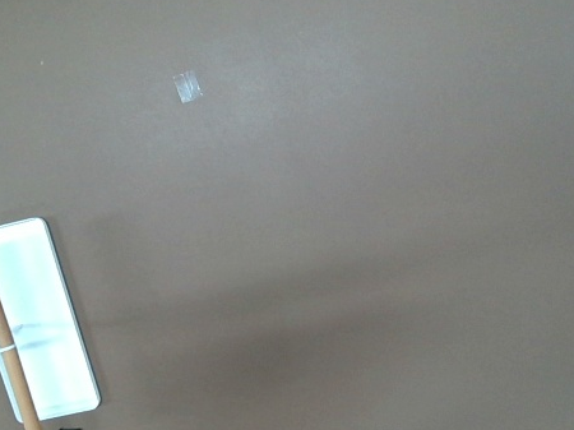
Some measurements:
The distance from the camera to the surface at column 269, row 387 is 58 centimetres.
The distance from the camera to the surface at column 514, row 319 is 59 centimetres.
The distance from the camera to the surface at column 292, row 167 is 56 centimetres.
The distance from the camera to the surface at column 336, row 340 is 58 centimetres.
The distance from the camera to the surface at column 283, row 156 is 56 centimetres.
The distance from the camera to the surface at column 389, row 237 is 57 centimetres.
